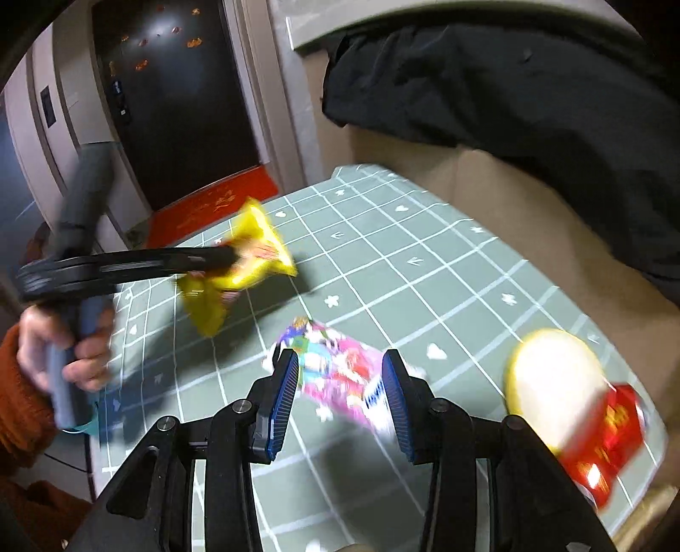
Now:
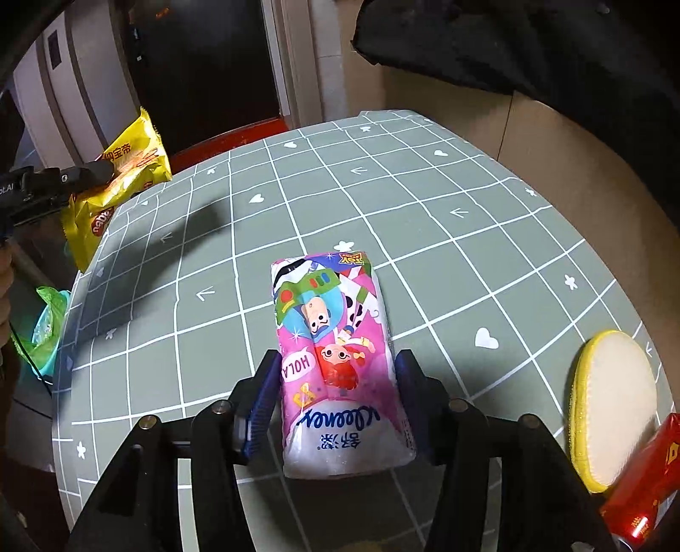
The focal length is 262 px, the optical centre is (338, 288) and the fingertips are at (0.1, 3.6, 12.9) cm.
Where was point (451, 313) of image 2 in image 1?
[410, 337]
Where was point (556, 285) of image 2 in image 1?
[495, 303]
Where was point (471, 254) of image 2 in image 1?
[424, 292]
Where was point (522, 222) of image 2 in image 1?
[468, 259]
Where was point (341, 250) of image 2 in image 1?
[329, 303]
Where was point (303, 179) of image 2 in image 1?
[295, 247]
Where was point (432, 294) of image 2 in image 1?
[394, 326]
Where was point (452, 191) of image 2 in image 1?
[410, 243]
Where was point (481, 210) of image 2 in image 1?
[433, 256]
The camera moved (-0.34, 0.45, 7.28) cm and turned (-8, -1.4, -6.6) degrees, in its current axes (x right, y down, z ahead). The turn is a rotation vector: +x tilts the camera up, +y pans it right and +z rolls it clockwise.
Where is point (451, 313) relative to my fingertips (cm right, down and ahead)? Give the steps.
In image 1: (410, 337)
Lens distortion: too large to triangulate
Depth by eye ~ 13.6 cm
Right of the camera ~ 6.3 cm
Down from the camera ~ 1.4 cm
From the fingertips = (right, down, depth) - fingertips = (6.3, 1.4, 13.6) - (0.1, 3.6, 12.9) = (6.2, -2.2, 0.7) cm
If I closed now, would that point be between the fingertips? no
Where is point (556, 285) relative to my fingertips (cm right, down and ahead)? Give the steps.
In image 1: (495, 303)
Lens distortion: too large to triangulate
Depth by eye ~ 13.7 cm
Right of the camera ~ 15.4 cm
Down from the camera ~ -0.2 cm
From the fingertips = (right, down, depth) - fingertips = (15.4, -0.2, 13.7) - (0.1, 3.6, 12.9) = (15.3, -3.8, 0.8) cm
If I closed now, would that point be between the fingertips? no
